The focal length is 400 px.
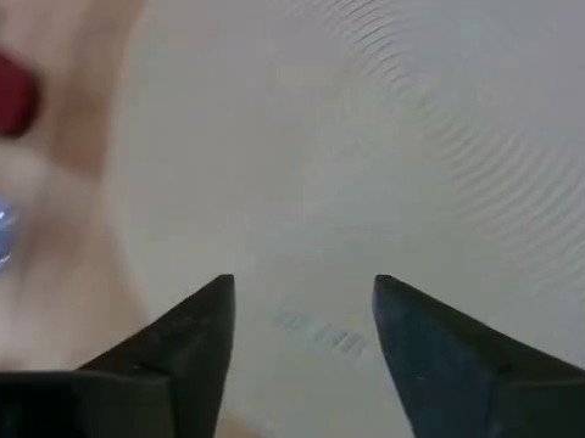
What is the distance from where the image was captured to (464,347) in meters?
0.067

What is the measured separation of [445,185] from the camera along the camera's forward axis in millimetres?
194

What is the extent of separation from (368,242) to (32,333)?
0.226m

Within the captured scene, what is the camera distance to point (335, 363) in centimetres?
19.6

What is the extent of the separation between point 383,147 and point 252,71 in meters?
0.089

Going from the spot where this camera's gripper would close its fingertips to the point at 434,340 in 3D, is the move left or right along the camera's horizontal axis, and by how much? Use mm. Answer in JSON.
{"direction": "right", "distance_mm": 23}

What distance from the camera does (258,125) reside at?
224 millimetres

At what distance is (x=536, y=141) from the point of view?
0.611 ft

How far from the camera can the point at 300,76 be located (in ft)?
0.725

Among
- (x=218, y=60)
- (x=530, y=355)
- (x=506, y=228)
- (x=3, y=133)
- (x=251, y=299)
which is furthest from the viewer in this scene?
(x=3, y=133)

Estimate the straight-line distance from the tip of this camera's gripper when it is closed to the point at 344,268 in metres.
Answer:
0.095

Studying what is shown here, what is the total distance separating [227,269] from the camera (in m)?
0.218

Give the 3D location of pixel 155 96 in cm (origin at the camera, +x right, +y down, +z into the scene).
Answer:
(-8.7, -7.8, 24.6)

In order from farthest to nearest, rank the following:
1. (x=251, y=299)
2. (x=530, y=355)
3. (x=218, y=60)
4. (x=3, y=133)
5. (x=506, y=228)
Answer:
(x=3, y=133)
(x=218, y=60)
(x=251, y=299)
(x=506, y=228)
(x=530, y=355)

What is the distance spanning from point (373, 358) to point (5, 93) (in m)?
0.275

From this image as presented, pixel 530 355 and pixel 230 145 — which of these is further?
pixel 230 145

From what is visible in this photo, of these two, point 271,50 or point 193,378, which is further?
point 271,50

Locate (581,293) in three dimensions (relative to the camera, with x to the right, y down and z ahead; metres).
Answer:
(0.121, 0.032, 0.171)

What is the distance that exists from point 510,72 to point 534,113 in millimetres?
23

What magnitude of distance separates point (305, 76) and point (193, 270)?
126 mm

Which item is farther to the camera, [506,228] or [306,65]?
[306,65]

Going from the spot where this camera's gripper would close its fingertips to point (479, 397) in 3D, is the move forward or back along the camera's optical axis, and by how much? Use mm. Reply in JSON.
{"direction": "back", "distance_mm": 47}

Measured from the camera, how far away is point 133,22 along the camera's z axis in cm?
26.1

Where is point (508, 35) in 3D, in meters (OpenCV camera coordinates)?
(0.103, -0.088, 0.195)

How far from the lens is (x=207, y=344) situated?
0.076 meters

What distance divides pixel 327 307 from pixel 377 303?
0.101 meters

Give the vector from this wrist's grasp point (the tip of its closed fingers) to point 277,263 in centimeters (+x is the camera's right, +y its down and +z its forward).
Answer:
(-1.2, 0.4, 10.1)
